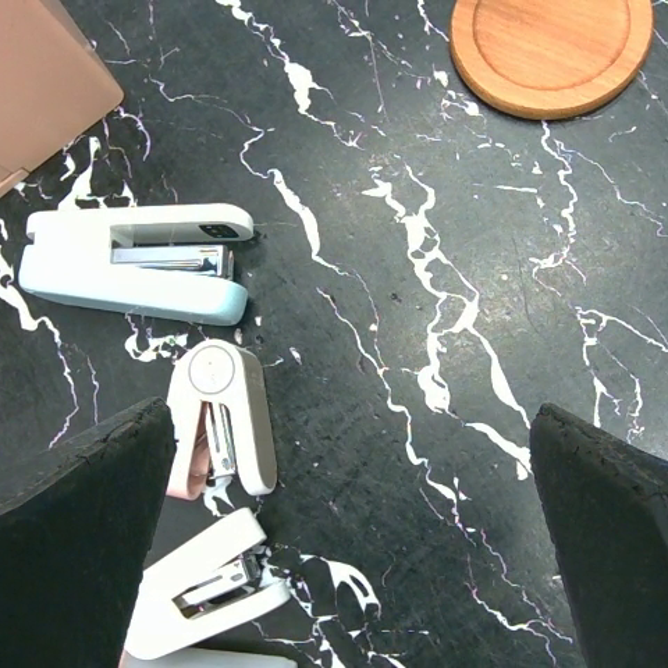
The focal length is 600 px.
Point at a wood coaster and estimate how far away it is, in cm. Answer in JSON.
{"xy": [549, 54], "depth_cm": 27.0}
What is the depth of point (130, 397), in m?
0.279
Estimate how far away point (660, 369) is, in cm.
24.6
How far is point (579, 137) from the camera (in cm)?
26.8
